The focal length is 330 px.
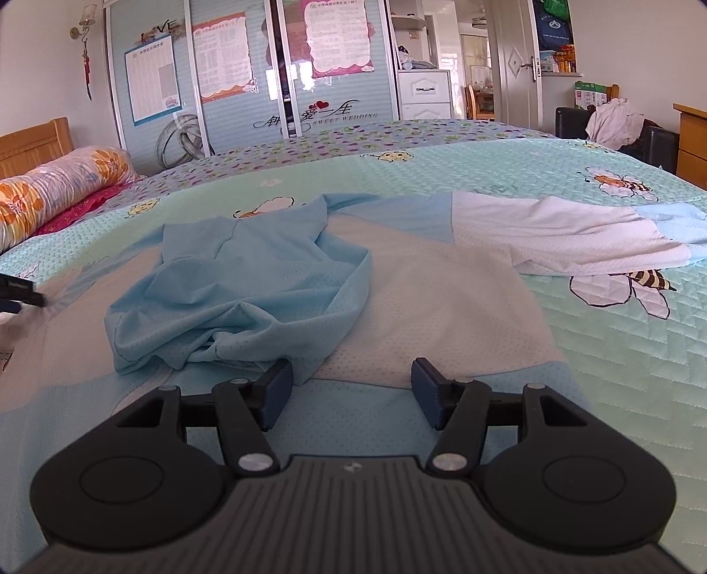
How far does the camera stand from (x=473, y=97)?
379.0 cm

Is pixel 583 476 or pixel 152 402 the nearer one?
pixel 583 476

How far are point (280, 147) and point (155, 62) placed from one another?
1.673 m

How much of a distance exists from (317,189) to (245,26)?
211.3 centimetres

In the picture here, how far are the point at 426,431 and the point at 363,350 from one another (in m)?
0.057

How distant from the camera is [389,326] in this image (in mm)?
178

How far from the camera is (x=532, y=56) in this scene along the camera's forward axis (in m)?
1.727

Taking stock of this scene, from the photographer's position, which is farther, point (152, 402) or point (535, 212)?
point (535, 212)

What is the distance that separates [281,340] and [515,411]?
0.105m

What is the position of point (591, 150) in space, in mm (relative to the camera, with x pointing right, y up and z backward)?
(588, 345, -615)

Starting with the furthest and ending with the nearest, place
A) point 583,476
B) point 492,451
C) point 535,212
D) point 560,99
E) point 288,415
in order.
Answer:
point 560,99 → point 535,212 → point 288,415 → point 492,451 → point 583,476

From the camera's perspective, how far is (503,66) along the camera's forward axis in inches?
87.25

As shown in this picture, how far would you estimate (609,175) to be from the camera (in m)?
0.433

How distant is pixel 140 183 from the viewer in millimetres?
1117

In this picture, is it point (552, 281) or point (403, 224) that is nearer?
point (552, 281)

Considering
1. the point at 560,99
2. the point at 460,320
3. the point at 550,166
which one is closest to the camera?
the point at 460,320

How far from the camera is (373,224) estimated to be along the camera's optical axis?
0.308m

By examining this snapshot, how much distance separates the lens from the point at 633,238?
23.3 cm

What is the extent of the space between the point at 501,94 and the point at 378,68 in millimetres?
1366

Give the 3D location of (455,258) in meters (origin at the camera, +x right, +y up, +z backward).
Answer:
(0.073, 0.021, -0.231)

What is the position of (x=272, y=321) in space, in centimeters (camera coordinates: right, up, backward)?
(-4.0, -1.6, -15.6)

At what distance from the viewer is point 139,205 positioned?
25.25 inches

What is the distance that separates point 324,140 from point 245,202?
69.3 cm
